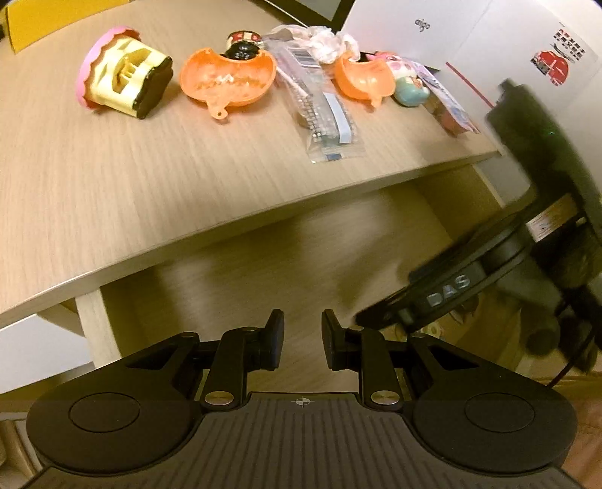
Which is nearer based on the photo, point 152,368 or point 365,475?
point 365,475

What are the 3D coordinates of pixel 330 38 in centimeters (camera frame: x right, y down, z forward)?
(2.5, -16.4, 17.2)

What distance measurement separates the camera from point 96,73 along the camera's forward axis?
0.095 m

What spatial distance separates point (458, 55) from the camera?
258 mm

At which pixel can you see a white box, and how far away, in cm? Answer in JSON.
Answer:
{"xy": [451, 34], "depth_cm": 20.4}

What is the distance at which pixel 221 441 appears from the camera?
0.044 m

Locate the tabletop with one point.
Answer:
(150, 169)

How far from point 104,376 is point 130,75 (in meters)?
0.146

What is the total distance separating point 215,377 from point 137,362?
0.026m

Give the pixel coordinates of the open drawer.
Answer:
(301, 256)

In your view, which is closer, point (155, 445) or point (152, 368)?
point (155, 445)

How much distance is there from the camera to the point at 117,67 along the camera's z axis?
0.328 feet

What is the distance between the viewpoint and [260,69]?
5.62 inches

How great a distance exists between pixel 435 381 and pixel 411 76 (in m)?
0.248

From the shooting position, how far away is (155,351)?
0.248 ft

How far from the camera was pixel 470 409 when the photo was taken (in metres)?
0.047

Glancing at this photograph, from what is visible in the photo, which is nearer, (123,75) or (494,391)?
(494,391)

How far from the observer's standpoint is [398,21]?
0.584 ft

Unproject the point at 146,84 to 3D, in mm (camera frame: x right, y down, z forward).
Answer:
(-81, -87, 113)

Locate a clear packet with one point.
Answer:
[323,112]
